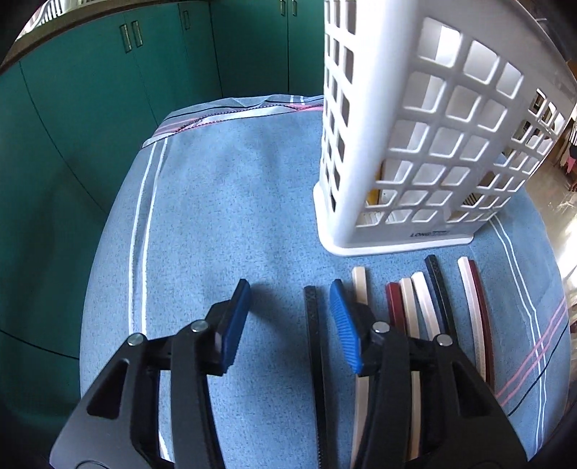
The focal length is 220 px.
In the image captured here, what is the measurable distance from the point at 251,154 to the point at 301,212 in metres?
0.075

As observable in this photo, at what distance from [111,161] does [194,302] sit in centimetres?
54.2

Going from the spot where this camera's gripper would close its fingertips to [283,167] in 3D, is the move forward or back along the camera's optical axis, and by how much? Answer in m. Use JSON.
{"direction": "forward", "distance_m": 0.046}

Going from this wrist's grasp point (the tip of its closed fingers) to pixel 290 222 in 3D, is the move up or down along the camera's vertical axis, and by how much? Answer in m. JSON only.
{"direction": "up", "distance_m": 0.039}

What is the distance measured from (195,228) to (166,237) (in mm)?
24

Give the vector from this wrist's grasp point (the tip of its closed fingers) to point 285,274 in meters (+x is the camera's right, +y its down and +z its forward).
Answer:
(-0.002, -0.008, 0.001)

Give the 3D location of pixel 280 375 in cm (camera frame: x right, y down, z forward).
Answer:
(-0.4, 7.8, 9.9)

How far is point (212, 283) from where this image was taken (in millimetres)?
127

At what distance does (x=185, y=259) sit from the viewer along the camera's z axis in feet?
0.443

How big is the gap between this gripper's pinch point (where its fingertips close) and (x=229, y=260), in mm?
40

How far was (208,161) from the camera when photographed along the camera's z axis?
0.183 m

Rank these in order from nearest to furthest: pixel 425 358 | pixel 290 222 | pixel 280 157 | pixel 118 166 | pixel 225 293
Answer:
1. pixel 425 358
2. pixel 225 293
3. pixel 290 222
4. pixel 280 157
5. pixel 118 166

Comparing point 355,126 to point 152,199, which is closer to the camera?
point 355,126

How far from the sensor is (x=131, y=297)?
0.118 m

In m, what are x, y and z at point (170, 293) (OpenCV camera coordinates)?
(-0.075, 0.041, 0.122)

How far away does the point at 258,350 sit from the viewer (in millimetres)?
107

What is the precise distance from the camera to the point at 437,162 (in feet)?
0.231

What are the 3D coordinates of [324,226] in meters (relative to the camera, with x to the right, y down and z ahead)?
(0.023, -0.002, 0.142)

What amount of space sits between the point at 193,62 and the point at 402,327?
3.760 feet

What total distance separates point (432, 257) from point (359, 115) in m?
0.118

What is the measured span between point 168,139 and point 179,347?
8.81 inches

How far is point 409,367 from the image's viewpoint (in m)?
0.053

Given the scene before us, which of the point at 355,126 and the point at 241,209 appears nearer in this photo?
the point at 355,126

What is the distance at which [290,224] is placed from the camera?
0.149 meters

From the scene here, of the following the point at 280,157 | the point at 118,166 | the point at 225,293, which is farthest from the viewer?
the point at 118,166

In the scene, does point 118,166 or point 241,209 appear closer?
point 241,209

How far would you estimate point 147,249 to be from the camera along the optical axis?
0.138m
